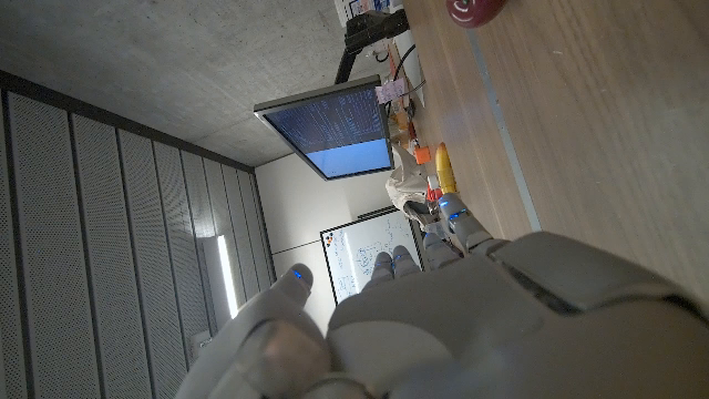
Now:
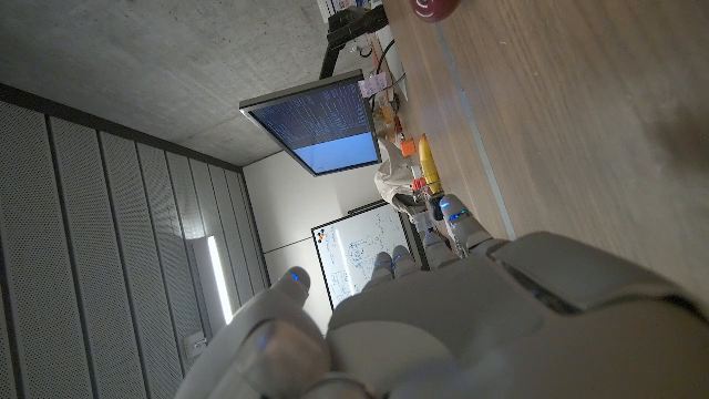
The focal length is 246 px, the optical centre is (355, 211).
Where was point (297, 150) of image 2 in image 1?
[309, 154]
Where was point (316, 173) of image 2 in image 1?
[327, 177]
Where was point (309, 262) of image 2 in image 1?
[317, 265]
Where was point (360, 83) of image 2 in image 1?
[377, 89]
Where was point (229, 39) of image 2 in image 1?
[247, 41]
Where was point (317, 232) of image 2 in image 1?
[326, 235]
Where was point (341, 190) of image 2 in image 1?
[352, 195]
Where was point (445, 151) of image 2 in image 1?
[469, 164]
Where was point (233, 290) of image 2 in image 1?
[240, 291]
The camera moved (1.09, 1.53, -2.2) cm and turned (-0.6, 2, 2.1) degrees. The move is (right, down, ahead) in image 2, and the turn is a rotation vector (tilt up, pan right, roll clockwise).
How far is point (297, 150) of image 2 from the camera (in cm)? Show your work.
Same point in image 1: (309, 154)
Lens distortion: small
Without the rotation = (309, 154) rotated by (0.6, -2, -2.1) degrees = (298, 153)
Disparity in y = 153 - 150 = 3 px, too small to triangulate
Estimated depth: about 98.6 cm
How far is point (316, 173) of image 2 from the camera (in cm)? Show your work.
Same point in image 1: (327, 177)
Lens distortion: small
Without the rotation = (327, 177) rotated by (0.6, -2, -2.1) degrees = (317, 175)
Disparity in y = 175 - 173 = 2 px, too small to triangulate
Estimated depth: about 125.7 cm
